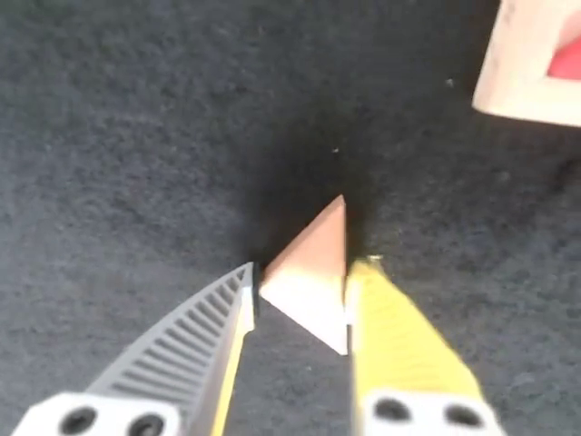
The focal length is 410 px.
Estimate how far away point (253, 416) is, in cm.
14.1
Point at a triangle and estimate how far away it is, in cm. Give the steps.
Location: (313, 273)
Opposite edges: (263, 276), (345, 275)
Apparent size = sqrt((345 - 263)^2 + (276 - 275)^2) = 82 px
Actual size ≈ 2.3 cm
Distance = focal length * actual size / apparent size = 410 * 2.3 / 82 = 11.5 cm
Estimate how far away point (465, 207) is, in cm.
10.6
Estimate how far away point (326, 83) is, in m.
0.09
